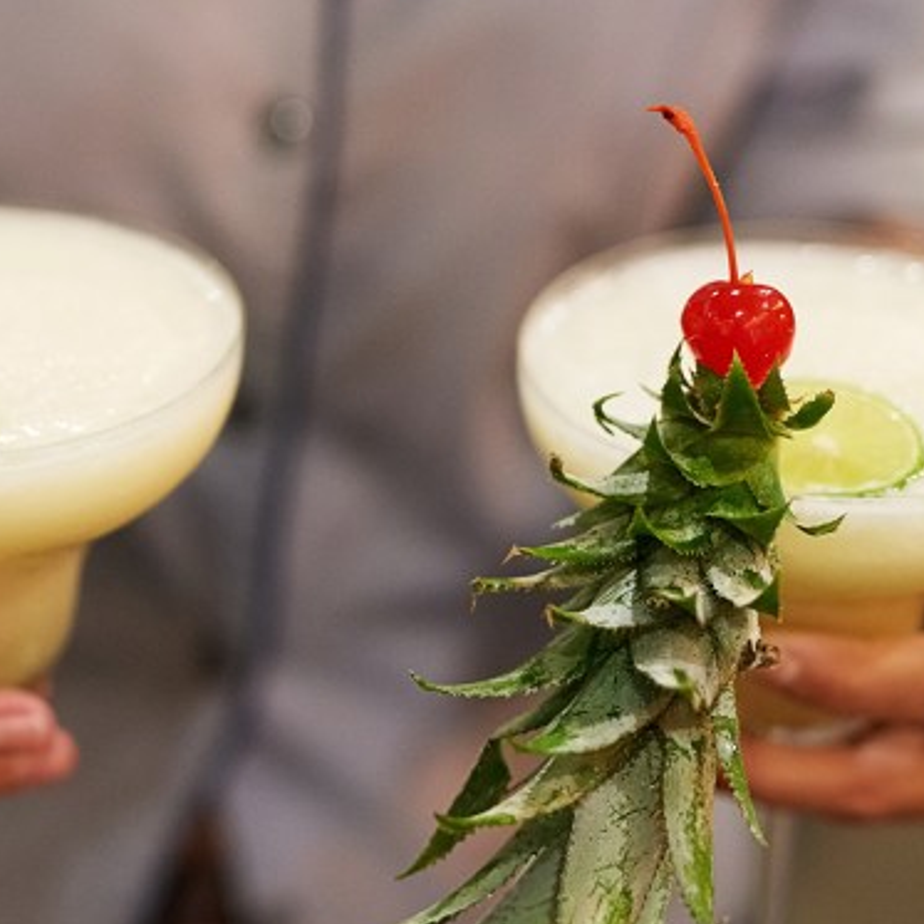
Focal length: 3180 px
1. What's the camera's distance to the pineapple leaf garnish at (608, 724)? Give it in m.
approx. 0.499m
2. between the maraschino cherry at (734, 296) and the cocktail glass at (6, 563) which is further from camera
the cocktail glass
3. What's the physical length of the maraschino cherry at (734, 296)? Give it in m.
approx. 0.046m
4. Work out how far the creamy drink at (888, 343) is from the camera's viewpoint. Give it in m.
approx. 0.610m
